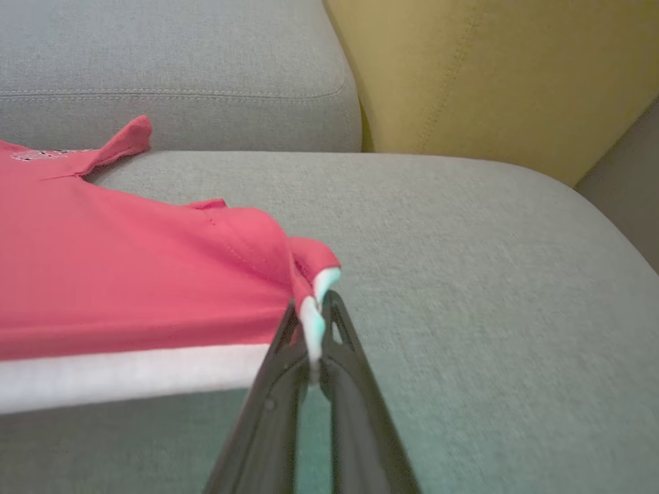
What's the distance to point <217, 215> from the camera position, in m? 0.187 metres
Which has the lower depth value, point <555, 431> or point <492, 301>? Point <555, 431>
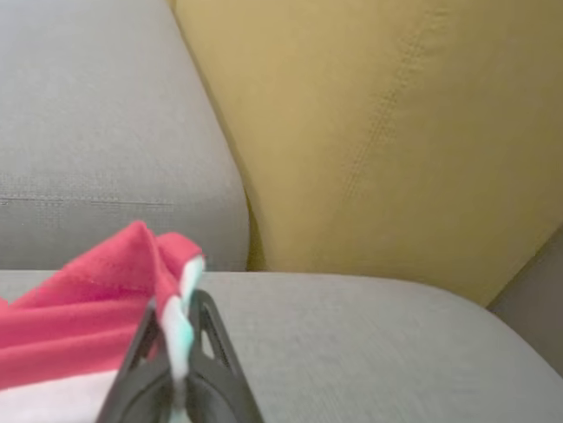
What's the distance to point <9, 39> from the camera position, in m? 0.615 metres
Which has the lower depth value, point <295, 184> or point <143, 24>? Point <295, 184>
